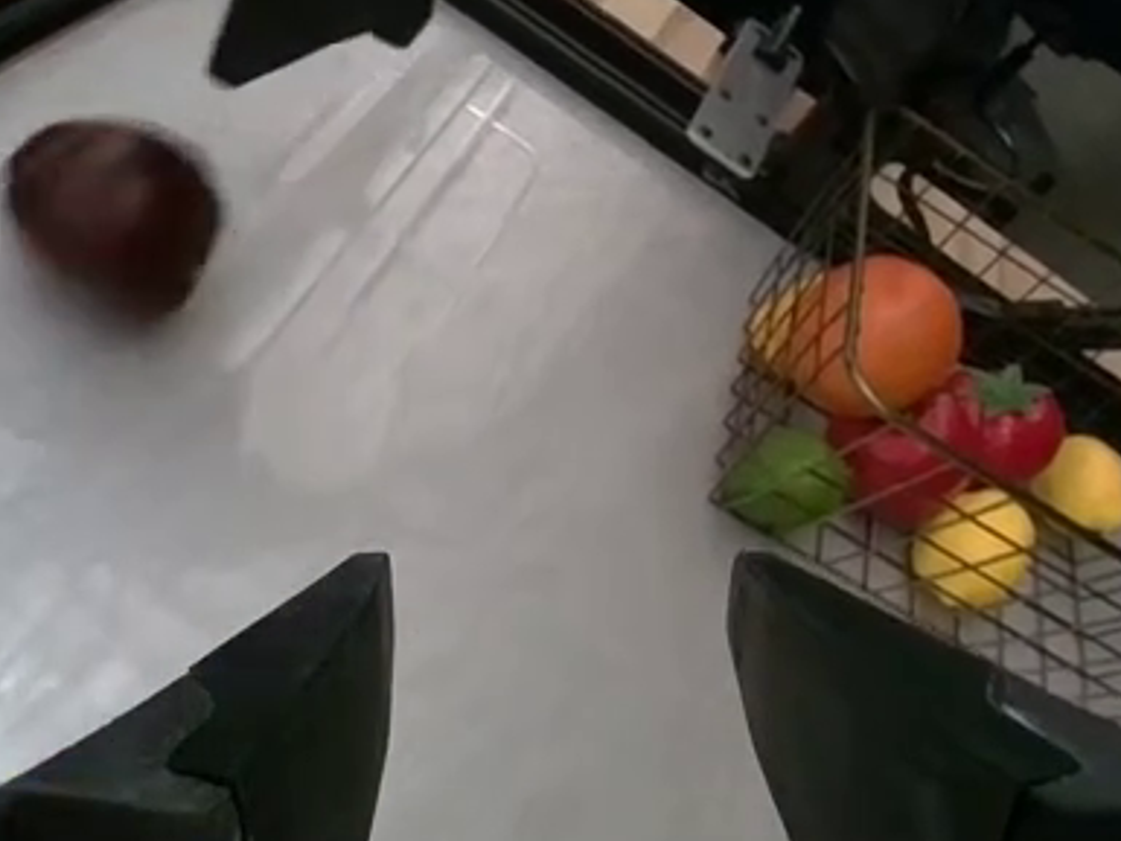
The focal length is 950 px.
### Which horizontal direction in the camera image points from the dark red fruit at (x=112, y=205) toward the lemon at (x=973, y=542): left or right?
Right.

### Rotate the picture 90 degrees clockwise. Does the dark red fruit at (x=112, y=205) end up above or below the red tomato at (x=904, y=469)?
Above.

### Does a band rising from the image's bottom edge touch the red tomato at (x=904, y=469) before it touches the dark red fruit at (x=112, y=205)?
Yes.

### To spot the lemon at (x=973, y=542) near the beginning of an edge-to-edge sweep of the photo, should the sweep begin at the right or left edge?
Right.

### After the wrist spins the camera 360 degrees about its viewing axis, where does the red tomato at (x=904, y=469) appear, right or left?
Right.

